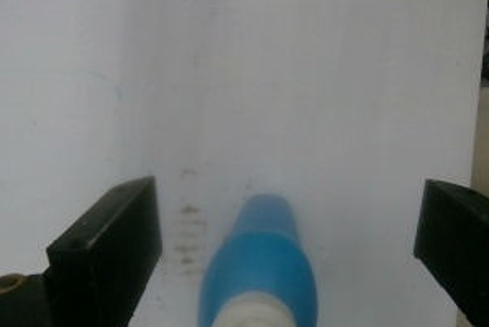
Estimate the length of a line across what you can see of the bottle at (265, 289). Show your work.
Physical span ~ 4.8 cm
Edges: (201, 289), (315, 289)
Span in the image = 315 - 201 = 114 px
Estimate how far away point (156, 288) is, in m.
0.32
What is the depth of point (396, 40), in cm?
29.1
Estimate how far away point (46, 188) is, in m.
0.32
